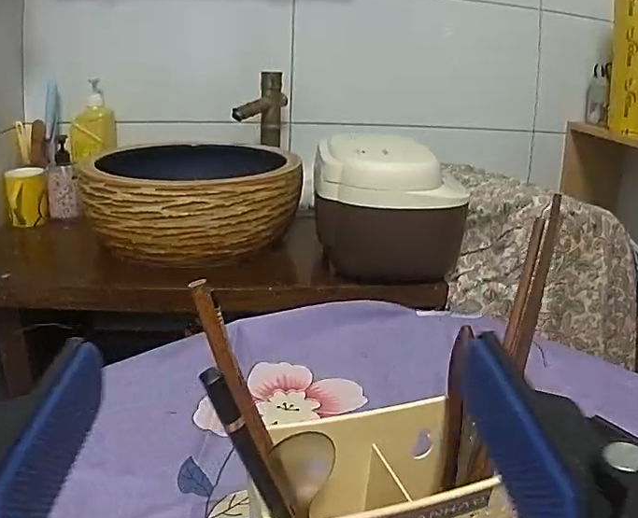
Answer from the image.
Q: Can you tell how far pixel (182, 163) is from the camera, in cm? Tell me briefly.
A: Along the camera's viewing axis, pixel (182, 163) is 108.5 centimetres out.
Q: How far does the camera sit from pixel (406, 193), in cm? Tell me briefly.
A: Pixel (406, 193) has a depth from the camera of 78.2 centimetres.
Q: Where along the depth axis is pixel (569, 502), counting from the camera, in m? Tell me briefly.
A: Along the camera's viewing axis, pixel (569, 502) is 0.079 metres out.
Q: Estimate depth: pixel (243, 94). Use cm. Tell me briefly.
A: The distance from the camera to pixel (243, 94) is 117.5 centimetres.
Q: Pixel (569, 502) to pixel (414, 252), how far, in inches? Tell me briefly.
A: As the crow flies, pixel (569, 502) to pixel (414, 252) is 29.6 inches.
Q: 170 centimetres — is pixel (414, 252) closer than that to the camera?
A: yep
